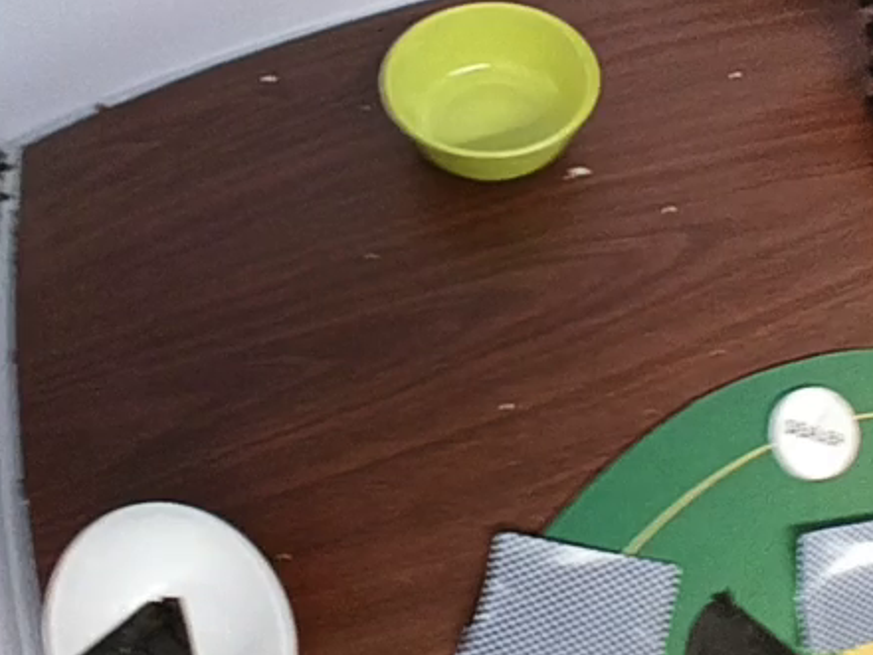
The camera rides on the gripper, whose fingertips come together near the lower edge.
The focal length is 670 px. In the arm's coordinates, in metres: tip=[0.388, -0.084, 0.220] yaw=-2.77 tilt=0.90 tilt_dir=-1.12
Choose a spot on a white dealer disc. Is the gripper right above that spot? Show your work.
White dealer disc: pixel (814, 432)
Going straight down, the gripper lands at: (488, 622)
Gap right in the image ≈ 0.166 m
Gap up in the image ≈ 0.078 m
Image right, in the arm's axes = (cos(yaw), sin(yaw)) = (cos(-2.77), sin(-2.77)) = (-0.932, -0.363)
Image up, in the arm's axes = (-sin(yaw), cos(yaw)) = (0.363, -0.932)
Move = gap right × image right + gap up × image up = 0.166 × (-0.932, -0.363) + 0.078 × (0.363, -0.932) = (-0.126, -0.133) m
New position = tip + move = (0.388, -0.084) + (-0.126, -0.133) = (0.262, -0.217) m
Length of the move = √((-0.126)² + (-0.133)²) = 0.183 m
Lined up (within 0.02 m)? 0.183 ≥ 0.02, so no
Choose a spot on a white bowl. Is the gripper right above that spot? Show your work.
White bowl: pixel (145, 553)
Going straight down, the gripper lands at: (488, 622)
Gap right in the image ≈ -0.153 m
Gap up in the image ≈ 0.023 m
Image right, in the arm's axes = (cos(yaw), sin(yaw)) = (cos(-2.77), sin(-2.77)) = (-0.932, -0.363)
Image up, in the arm's axes = (-sin(yaw), cos(yaw)) = (0.363, -0.932)
Move = gap right × image right + gap up × image up = -0.153 × (-0.932, -0.363) + 0.023 × (0.363, -0.932) = (0.151, 0.034) m
New position = tip + move = (0.388, -0.084) + (0.151, 0.034) = (0.539, -0.050) m
Length of the move = √(0.151² + 0.034²) = 0.155 m
Lined up (within 0.02 m)? 0.155 ≥ 0.02, so no
